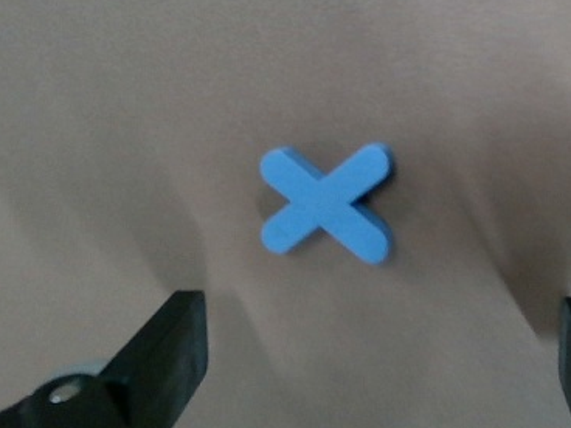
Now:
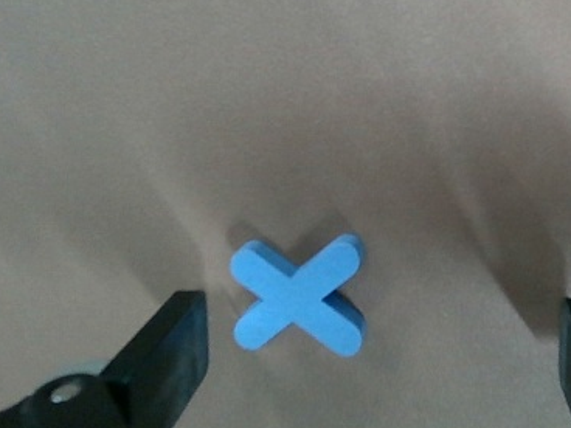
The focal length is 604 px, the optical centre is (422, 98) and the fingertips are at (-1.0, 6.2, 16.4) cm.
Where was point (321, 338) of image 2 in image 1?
[347, 243]
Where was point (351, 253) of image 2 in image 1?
[381, 158]
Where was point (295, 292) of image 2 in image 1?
[323, 195]
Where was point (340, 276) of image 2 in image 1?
[369, 180]
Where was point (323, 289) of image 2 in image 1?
[351, 192]
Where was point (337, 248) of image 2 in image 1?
[367, 154]
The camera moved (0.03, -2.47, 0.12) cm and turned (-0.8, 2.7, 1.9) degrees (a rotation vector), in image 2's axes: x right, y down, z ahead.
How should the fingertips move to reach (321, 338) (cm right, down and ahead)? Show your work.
Same point in image 1: (347, 243)
Lens distortion: small
With the camera's turn undone = (347, 243) rotated by (0.8, -2.7, -1.9) degrees = (323, 238)
Shift in y = 238 - 338 = -100 px
Pixels from centre = 238 - 98 = 140 px
Depth = (focal length * move down - pixels from centre * move ahead) / shift = (604 * (-2.47) - 140 * 0.12) / (-100) = (-1491.88 - 16.8) / (-100) = -1508.68 / (-100) = 15.1 cm
Right of the camera = (x - centre x) * depth / focal length = (321 - 422) * 15.1 / 604 = -2.5 cm
Down from the camera = (y - centre y) * depth / focal length = (338 - 98) * 15.1 / 604 = 6.0 cm
Offset = (right, down, depth) - fingertips = (-2.5, 6.0, 15.1) - (-1.0, 6.2, 16.4) = (-1.5, -0.2, -1.3) cm
If I closed now, would that point be between the fingertips? yes
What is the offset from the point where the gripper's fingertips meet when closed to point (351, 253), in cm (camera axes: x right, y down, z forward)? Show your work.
Same point in image 1: (381, 158)
Lens distortion: small
With the camera's turn undone = (381, 158) rotated by (0.8, -2.7, -1.9) degrees = (354, 152)
Shift in y = 152 - 253 = -101 px
Pixels from centre = 152 - 98 = 54 px
Depth = (focal length * move down - pixels from centre * move ahead) / shift = (604 * (-2.47) - 54 * 0.12) / (-101) = (-1491.88 - 6.48) / (-101) = -1498.36 / (-101) = 14.8 cm
Right of the camera = (x - centre x) * depth / focal length = (351 - 422) * 14.8 / 604 = -1.7 cm
Down from the camera = (y - centre y) * depth / focal length = (253 - 98) * 14.8 / 604 = 3.8 cm
Offset = (right, down, depth) - fingertips = (-1.7, 3.8, 14.8) - (-1.0, 6.2, 16.4) = (-0.7, -2.4, -1.6) cm
If I closed now, would that point be between the fingertips? no
